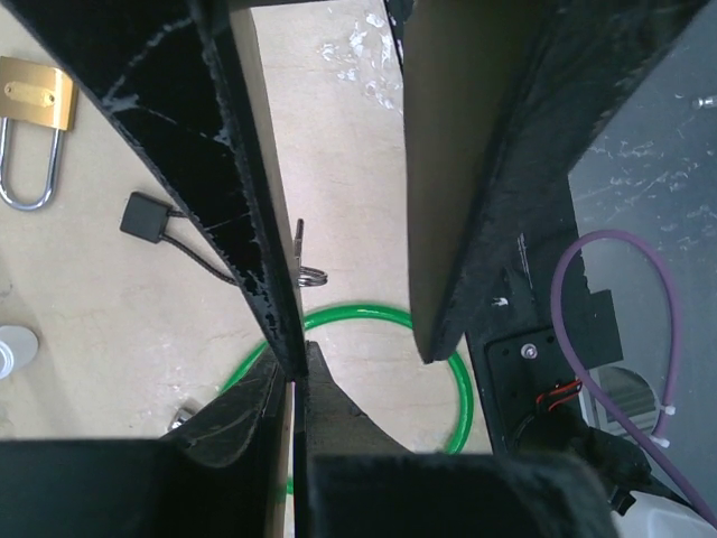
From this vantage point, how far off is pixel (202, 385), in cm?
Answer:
~40.9 centimetres.
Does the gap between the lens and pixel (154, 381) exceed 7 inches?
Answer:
Yes.
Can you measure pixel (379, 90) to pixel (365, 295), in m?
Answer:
~0.168 metres.
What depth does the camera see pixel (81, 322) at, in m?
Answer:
~0.389 metres.
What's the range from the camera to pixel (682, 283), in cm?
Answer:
~43.4 centimetres.
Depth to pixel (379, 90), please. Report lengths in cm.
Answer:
~39.0 centimetres.
